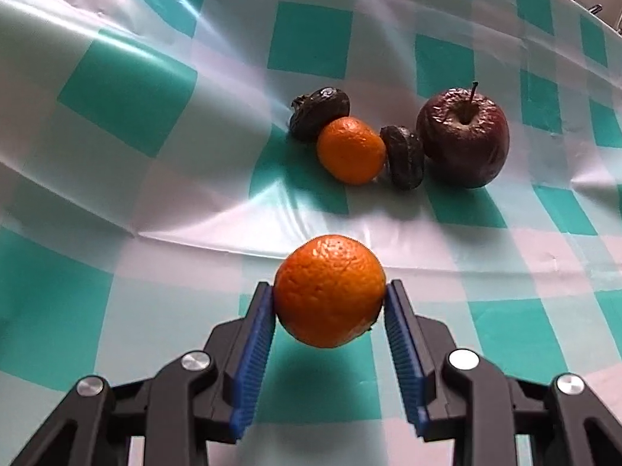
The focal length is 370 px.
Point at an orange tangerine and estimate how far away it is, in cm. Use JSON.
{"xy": [328, 290], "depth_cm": 10.7}
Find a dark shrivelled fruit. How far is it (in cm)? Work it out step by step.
Pixel: (319, 105)
Endpoints: (288, 133), (342, 91)
Apparent size = sqrt((342 - 288)**2 + (133 - 91)**2) = 68 px
Physical size ~ 4.2 cm
Depth = focal length * physical size / apparent size = 370 * 4.2 / 68 = 22.9 cm
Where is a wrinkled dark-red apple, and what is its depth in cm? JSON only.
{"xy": [462, 140], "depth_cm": 21.4}
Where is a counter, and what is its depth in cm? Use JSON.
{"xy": [66, 181], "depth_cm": 12.1}
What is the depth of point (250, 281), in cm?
15.6
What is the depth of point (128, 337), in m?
0.120
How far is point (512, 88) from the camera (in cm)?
29.4
